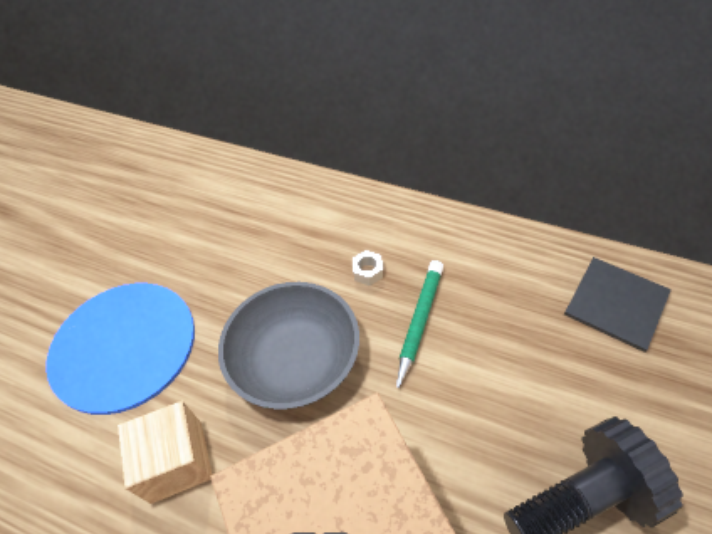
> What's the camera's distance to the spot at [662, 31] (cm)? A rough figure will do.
approximately 49 cm
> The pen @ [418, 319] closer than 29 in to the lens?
yes
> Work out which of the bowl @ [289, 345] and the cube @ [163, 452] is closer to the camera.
the cube
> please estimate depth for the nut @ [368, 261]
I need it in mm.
approximately 358 mm
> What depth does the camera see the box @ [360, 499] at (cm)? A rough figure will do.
approximately 20 cm
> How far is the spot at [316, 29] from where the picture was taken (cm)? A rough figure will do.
approximately 65 cm
